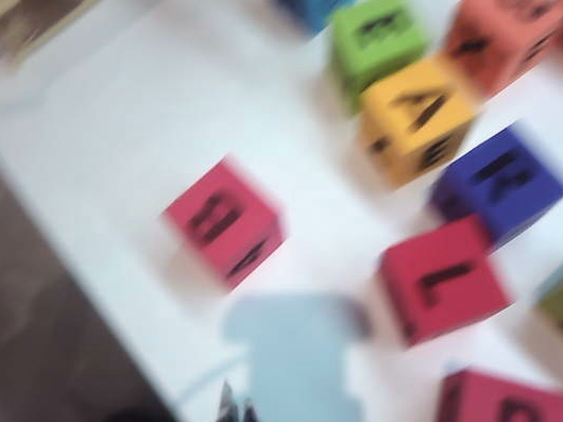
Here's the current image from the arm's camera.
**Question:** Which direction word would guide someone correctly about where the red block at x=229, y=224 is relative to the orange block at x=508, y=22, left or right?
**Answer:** left

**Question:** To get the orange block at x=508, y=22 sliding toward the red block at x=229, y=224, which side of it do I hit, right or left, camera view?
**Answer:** right

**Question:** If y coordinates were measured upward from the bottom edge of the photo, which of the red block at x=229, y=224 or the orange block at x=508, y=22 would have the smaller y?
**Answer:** the red block

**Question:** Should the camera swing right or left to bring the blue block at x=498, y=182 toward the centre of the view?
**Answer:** right

